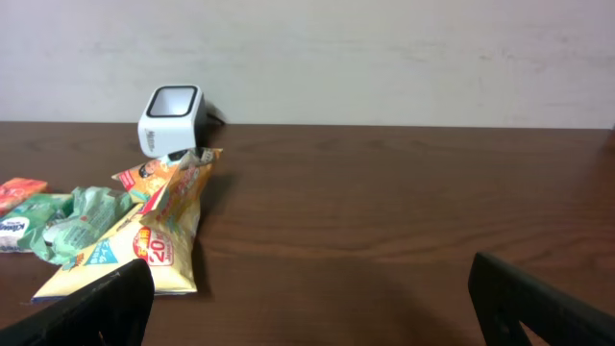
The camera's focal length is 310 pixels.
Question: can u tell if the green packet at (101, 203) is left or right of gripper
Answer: Left

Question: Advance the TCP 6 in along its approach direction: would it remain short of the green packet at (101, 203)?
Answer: Yes

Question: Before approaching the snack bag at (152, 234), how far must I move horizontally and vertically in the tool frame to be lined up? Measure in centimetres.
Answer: 13.0 cm left, 8.7 cm down

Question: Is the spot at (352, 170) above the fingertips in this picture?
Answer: Yes

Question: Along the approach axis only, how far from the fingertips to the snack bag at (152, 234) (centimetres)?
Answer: 14.4 cm

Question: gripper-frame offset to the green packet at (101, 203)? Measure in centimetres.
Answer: 22.9 cm left, 10.5 cm down, 22.7 cm forward

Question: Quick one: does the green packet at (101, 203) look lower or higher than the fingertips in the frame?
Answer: Higher

